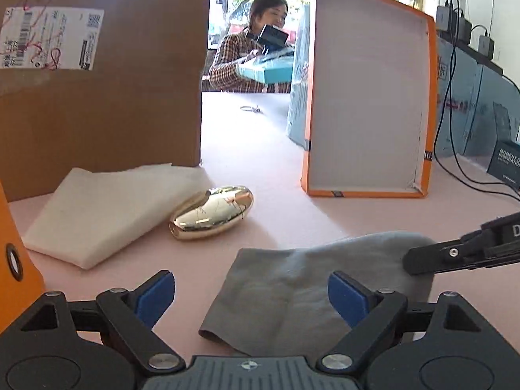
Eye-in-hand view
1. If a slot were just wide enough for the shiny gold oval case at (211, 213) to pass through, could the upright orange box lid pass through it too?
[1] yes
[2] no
2
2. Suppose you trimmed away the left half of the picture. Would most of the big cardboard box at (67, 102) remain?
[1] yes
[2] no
2
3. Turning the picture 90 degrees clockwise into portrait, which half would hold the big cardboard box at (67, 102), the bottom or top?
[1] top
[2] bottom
1
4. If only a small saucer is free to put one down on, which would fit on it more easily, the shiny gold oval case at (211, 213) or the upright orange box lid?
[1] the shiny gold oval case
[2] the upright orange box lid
1
